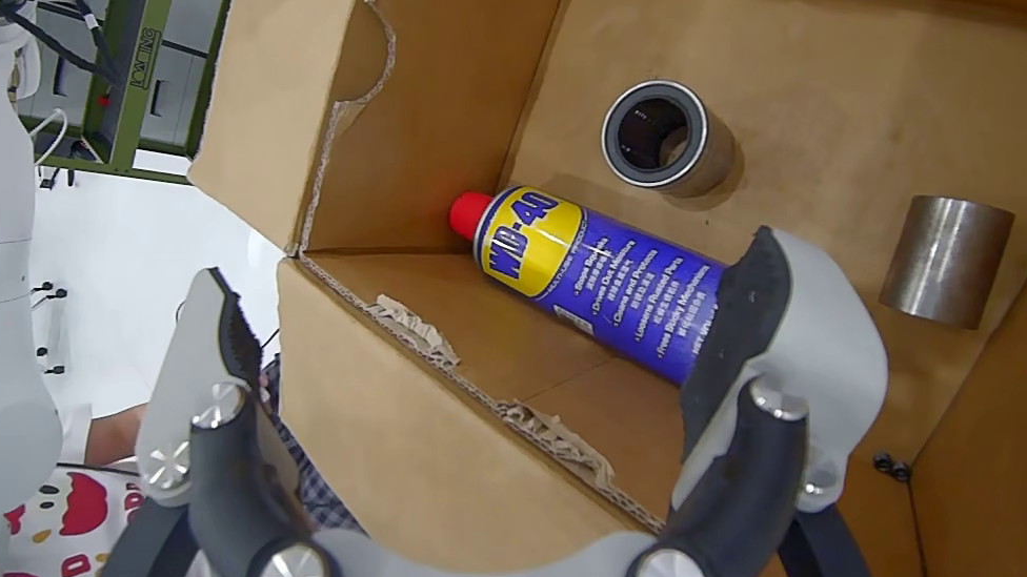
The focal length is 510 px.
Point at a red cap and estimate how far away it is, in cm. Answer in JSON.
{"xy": [468, 208], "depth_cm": 32.7}
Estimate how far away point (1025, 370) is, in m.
0.16
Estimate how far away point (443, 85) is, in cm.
29.4
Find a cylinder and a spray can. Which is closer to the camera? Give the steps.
Cylinder: at (946, 262), depth ≈ 19.7 cm
Spray can: at (632, 289), depth ≈ 24.8 cm
Depths: 19.7 < 24.8
Answer: cylinder
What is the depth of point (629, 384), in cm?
23.8
